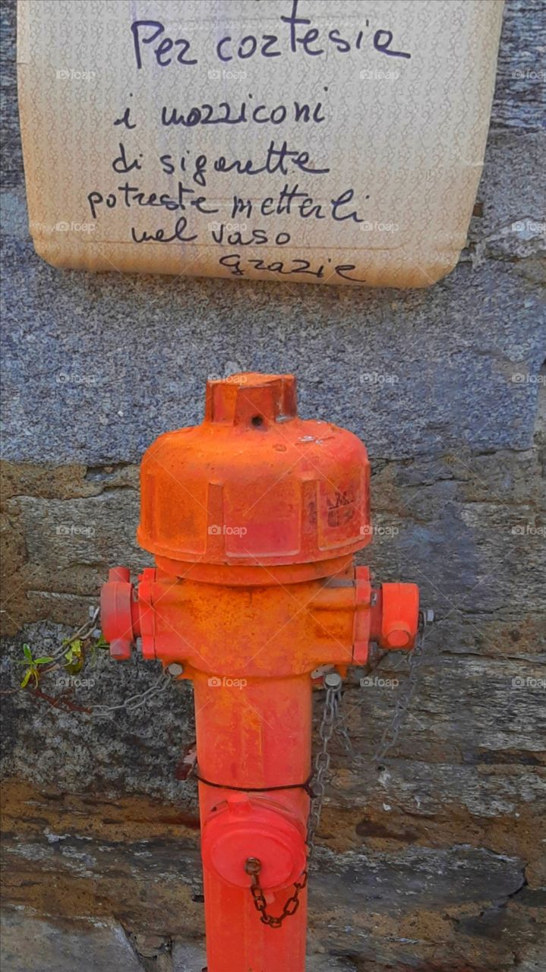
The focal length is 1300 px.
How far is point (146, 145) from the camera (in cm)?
159.4
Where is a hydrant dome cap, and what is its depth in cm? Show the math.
Location: (254, 483)
Edge pixels: (141, 487), (368, 478)
Size in pixels = √((368 − 141)² + (487 − 478)²) = 227 px
Physical size ≈ 22.6 cm
Distance = focal length × physical size ÷ size in pixels = 1300 × 22.6 ÷ 227 = 129.4 cm
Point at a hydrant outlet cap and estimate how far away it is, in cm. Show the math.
Location: (254, 843)
Edge pixels: (203, 831), (305, 860)
Size in pixels = √((305 − 203)² + (860 − 831)²) = 106 px
Physical size ≈ 11.2 cm
Distance = focal length × physical size ÷ size in pixels = 1300 × 11.2 ÷ 106 = 137.4 cm
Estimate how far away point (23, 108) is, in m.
1.61
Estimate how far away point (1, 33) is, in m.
1.64
